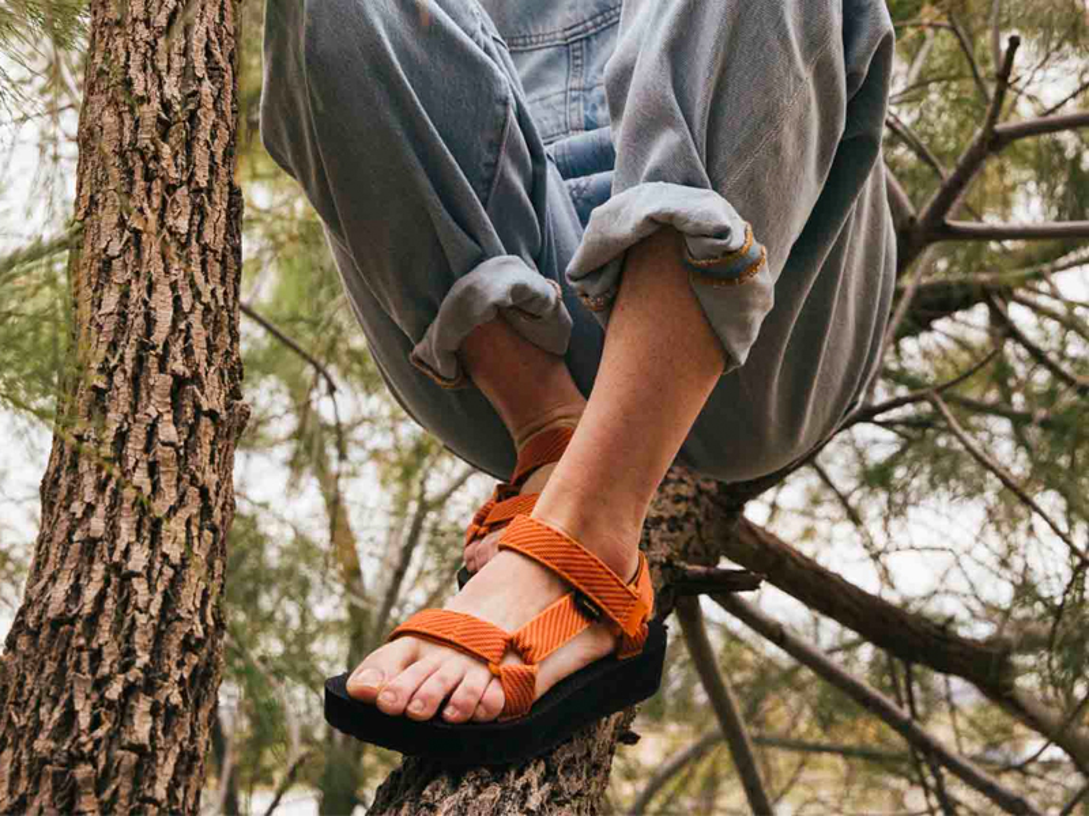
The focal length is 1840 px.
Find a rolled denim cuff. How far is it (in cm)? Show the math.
Pixel: (703, 257)
Opposite edges: (591, 219), (773, 298)
Size in pixels = √((773 − 591)² + (298 − 219)²) = 198 px
Real size ≈ 13.2 cm
Depth = focal length × real size ÷ size in pixels = 1840 × 13.2 ÷ 198 = 122.7 cm
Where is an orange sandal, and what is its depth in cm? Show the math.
Pixel: (532, 648)
Opposite edges: (364, 740), (652, 599)
Size in pixels = √((652 − 364)² + (740 − 599)²) = 321 px
Real size ≈ 21.7 cm
Depth = focal length × real size ÷ size in pixels = 1840 × 21.7 ÷ 321 = 124.4 cm
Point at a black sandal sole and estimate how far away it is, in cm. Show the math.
Pixel: (519, 732)
Opposite edges: (334, 726), (660, 683)
Size in pixels = √((660 − 334)² + (726 − 683)²) = 329 px
Real size ≈ 21.6 cm
Depth = focal length × real size ÷ size in pixels = 1840 × 21.6 ÷ 329 = 120.8 cm
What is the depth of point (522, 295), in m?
1.353
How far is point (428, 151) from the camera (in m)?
1.337
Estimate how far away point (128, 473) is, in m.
1.111
